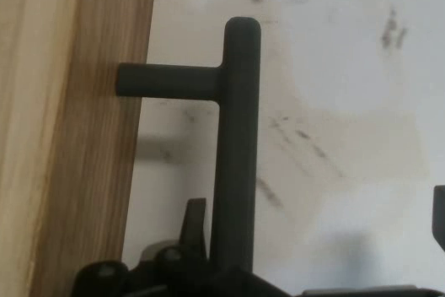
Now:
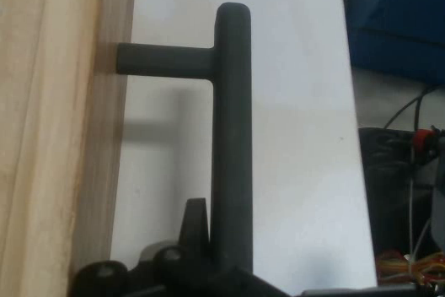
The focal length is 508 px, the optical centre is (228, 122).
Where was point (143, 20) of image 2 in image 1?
out of view
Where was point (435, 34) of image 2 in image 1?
out of view
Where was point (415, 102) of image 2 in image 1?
out of view
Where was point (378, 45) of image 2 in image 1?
out of view
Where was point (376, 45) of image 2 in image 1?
out of view
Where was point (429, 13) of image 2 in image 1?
out of view
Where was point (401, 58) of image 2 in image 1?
out of view
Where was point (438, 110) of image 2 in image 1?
out of view
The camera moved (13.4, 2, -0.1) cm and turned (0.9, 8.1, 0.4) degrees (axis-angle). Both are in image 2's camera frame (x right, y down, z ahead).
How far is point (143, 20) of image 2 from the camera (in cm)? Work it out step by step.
Match in image 1: out of view, so can't triangulate
Depth ~ 29.8 cm
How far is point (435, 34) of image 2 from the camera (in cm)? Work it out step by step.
Match in image 1: out of view, so can't triangulate
Depth ~ 85.9 cm
